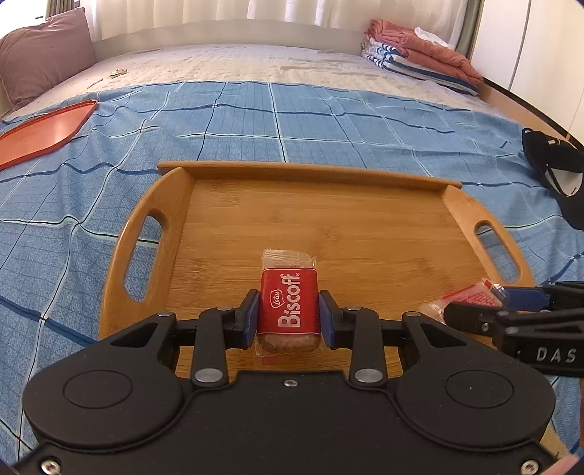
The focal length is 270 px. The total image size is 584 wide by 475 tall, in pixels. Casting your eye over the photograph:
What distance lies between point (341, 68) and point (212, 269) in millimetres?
961

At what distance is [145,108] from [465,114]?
2.830 ft

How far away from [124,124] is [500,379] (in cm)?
51.8

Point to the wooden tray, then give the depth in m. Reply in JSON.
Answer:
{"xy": [329, 219], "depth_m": 0.256}

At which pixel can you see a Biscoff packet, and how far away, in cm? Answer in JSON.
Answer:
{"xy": [289, 308], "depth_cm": 14.0}

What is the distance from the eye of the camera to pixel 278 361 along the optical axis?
15.5 cm

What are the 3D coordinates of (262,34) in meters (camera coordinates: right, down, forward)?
(-0.149, -1.023, 1.157)

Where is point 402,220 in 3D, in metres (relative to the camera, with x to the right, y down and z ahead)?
(0.117, -0.010, 0.270)

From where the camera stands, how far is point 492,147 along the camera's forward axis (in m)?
0.491

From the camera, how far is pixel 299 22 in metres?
1.112

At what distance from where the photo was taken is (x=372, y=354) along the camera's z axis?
69 millimetres

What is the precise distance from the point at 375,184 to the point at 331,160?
7.7 centimetres

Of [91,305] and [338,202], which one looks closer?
[91,305]

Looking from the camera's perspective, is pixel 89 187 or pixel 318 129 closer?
pixel 89 187

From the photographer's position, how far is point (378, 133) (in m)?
0.442

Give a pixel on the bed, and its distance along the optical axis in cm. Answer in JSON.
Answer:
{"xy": [292, 109], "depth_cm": 47.4}

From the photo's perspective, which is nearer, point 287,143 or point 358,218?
point 358,218

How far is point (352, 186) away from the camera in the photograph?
0.297m

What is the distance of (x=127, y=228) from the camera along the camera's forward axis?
0.174 m

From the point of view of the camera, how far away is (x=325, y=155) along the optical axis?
0.360 metres
